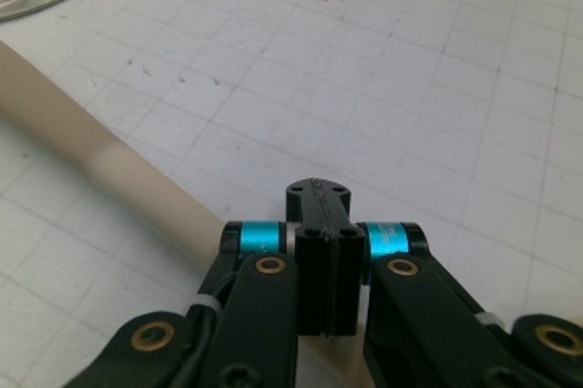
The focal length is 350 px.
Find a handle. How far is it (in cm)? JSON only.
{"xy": [59, 122], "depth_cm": 11.9}
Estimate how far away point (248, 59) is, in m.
0.151
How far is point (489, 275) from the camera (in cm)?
10.9
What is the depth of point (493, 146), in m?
0.132
